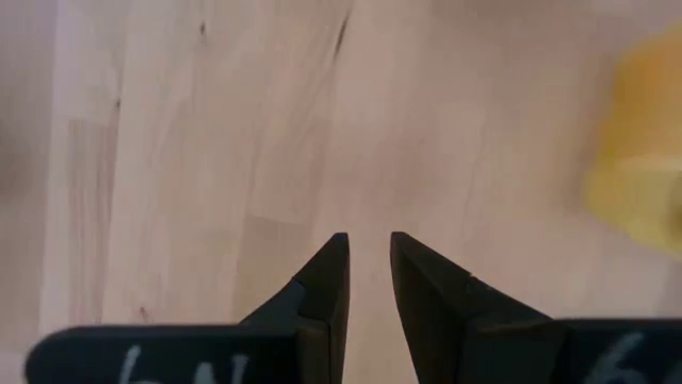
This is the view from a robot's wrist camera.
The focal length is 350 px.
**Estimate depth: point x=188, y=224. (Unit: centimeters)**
23.8 centimetres

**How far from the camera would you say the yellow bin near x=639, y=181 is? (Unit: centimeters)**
21.3 centimetres

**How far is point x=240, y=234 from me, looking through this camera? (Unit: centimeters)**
23.6 centimetres

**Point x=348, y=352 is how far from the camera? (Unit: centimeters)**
24.4 centimetres

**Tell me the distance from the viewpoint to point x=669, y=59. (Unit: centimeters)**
20.2 centimetres

